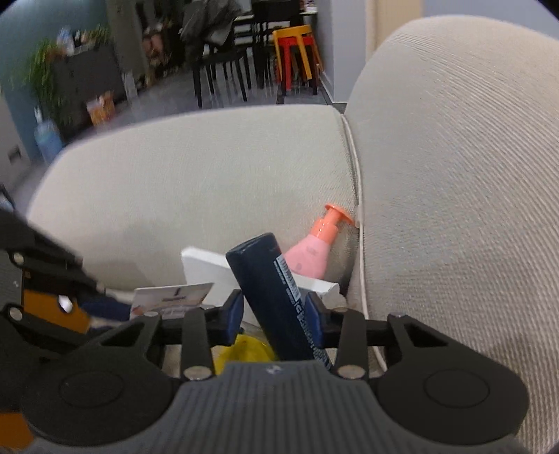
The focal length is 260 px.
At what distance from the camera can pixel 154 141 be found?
30.9 cm

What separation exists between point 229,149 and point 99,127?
2920 millimetres

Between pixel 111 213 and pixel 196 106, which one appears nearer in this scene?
pixel 111 213

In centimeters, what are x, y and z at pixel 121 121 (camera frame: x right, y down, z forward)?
(-161.6, -116.1, 213.1)

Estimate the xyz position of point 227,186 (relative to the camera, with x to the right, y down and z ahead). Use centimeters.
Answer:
(-5.2, -4.9, 25.8)

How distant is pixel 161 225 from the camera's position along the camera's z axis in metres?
0.248

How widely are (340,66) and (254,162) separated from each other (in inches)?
54.61

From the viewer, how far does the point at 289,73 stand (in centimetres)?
167.1

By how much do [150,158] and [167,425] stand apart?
32.0 centimetres

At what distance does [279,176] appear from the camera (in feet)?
0.848

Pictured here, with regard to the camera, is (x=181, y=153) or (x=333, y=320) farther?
(x=181, y=153)

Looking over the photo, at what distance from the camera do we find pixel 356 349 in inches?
2.55

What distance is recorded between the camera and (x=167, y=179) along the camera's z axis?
0.271 metres

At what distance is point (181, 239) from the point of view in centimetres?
24.1

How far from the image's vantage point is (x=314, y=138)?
0.282m

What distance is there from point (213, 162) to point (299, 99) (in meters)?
1.731

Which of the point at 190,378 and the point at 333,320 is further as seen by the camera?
the point at 333,320

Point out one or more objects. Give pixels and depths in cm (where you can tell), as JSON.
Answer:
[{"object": "dark navy bottle", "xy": [271, 290]}, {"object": "pink pump bottle", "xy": [313, 250], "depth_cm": 22.7}]
